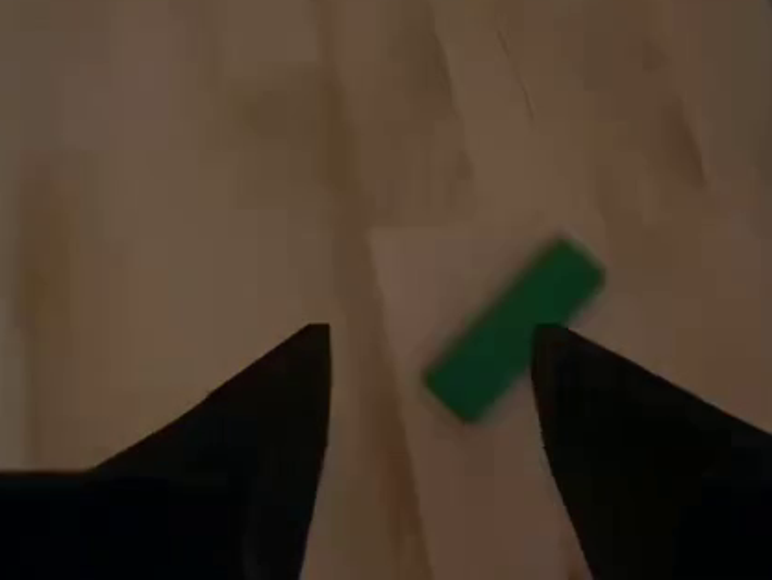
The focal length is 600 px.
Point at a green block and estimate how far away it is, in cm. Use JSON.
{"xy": [511, 330], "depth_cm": 21.4}
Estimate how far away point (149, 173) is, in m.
0.254
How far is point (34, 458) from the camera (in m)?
0.221
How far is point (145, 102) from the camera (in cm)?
26.4
